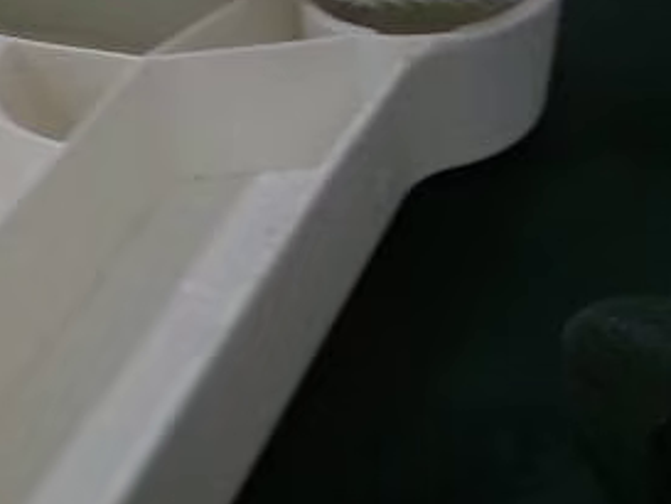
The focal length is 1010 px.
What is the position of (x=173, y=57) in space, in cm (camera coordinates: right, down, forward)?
(-3.5, -4.2, 21.1)

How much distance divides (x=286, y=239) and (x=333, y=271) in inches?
0.95

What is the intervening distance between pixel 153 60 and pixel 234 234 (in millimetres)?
42

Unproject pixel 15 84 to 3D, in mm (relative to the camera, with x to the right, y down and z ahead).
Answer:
(-73, -38, 220)

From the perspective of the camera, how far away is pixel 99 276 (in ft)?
0.68

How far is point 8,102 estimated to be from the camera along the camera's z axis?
21.6 cm

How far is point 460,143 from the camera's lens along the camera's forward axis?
8.80 inches

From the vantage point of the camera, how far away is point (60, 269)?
197mm

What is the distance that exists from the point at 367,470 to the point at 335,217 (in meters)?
0.05

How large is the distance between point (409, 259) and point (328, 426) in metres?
0.04

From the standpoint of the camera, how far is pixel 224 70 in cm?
21.1

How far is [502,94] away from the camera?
0.22 m

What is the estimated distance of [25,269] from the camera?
19.0 cm

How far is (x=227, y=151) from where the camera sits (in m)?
0.22

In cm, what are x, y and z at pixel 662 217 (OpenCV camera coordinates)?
(6.7, -0.7, 22.2)

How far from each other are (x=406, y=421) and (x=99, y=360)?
0.198 feet

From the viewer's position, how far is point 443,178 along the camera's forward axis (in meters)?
0.24
